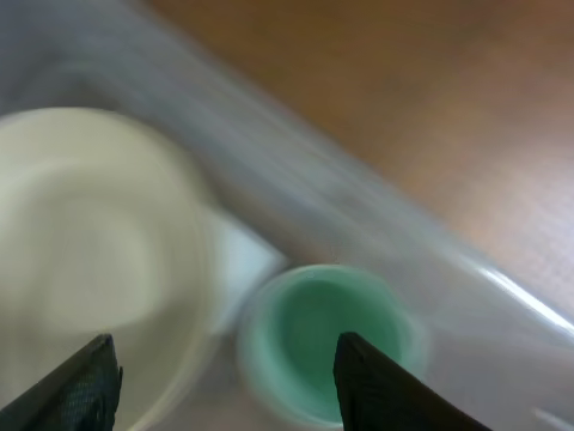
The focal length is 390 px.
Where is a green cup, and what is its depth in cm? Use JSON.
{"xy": [321, 301], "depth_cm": 28.3}
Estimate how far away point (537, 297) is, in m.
0.270
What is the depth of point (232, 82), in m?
0.321
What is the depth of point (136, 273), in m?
0.281
